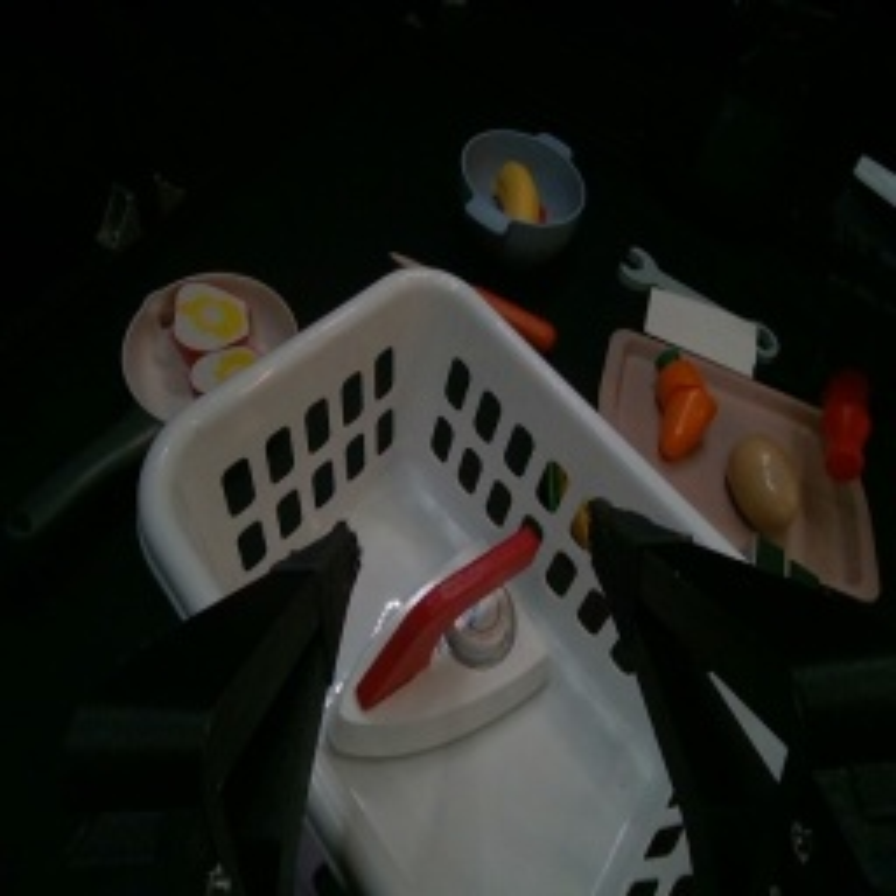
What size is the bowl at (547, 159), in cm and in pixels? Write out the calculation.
True size ~ 12.4 cm
Edge pixels: (525, 134), (525, 264)
Size in pixels = 264 - 134 = 130 px
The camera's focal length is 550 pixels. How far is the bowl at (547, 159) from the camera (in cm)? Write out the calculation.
Depth = focal length * true size / size in pixels = 550 * 12.4 / 130 = 52.5 cm
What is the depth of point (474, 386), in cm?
34.8
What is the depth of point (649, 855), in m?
0.304
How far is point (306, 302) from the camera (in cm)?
49.2
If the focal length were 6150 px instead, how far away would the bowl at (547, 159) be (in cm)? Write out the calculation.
Depth = focal length * true size / size in pixels = 6150 * 12.4 / 130 = 586.6 cm
